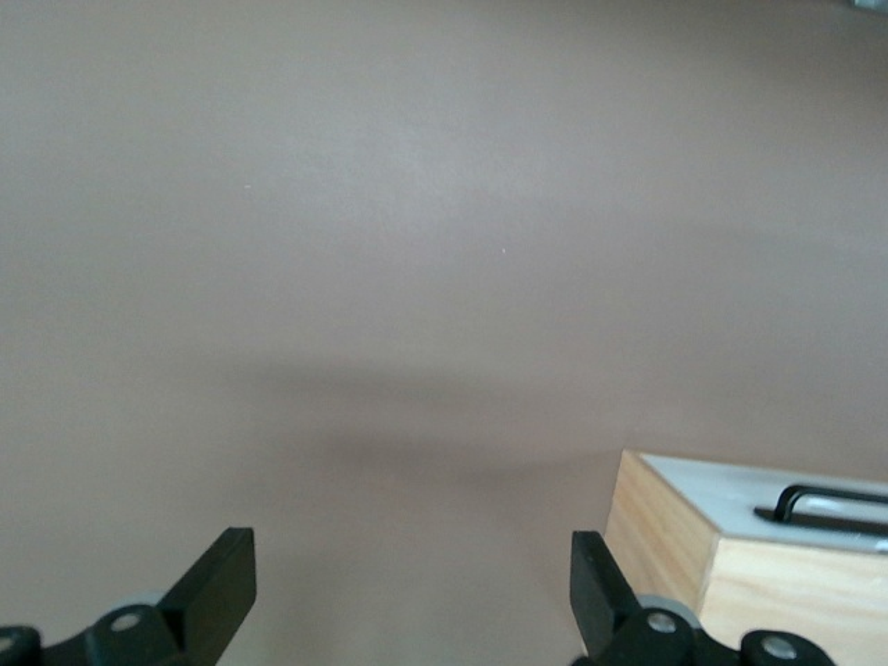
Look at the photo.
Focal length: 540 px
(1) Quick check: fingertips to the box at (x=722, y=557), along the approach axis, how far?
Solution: Roughly 25.2cm.
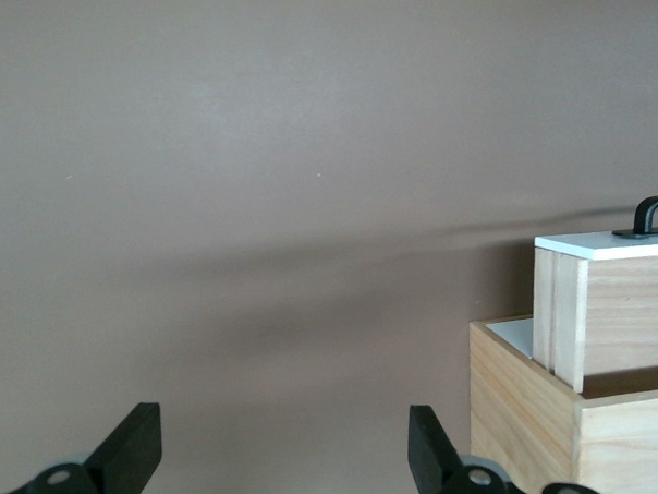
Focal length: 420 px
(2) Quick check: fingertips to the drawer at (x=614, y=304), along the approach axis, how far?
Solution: Roughly 24.8cm.
